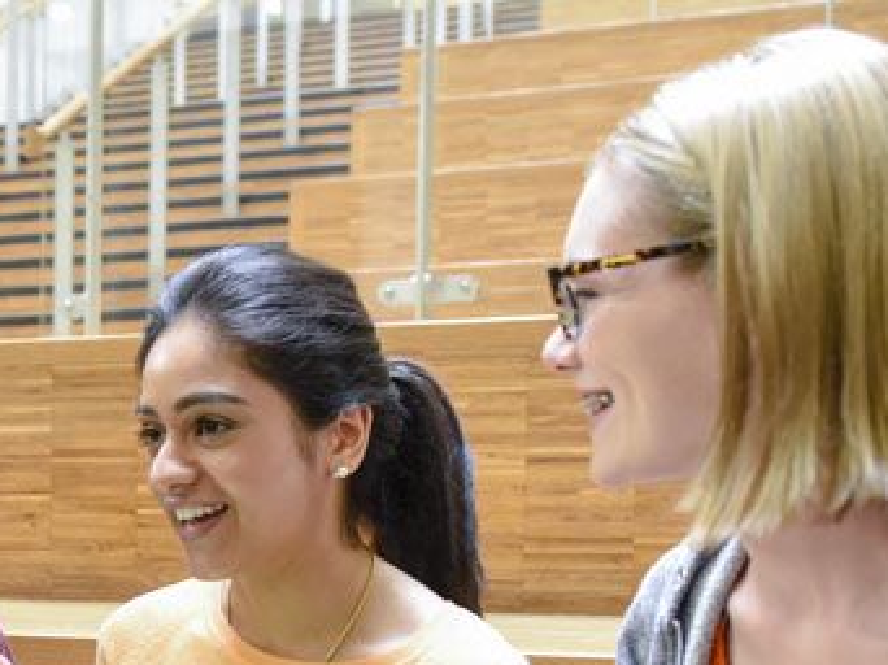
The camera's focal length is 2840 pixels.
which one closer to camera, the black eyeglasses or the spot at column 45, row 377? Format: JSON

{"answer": "black eyeglasses"}

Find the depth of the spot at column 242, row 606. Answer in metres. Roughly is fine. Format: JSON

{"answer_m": 2.1}

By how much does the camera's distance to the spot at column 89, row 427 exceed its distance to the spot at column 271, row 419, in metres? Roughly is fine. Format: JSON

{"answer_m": 1.6}

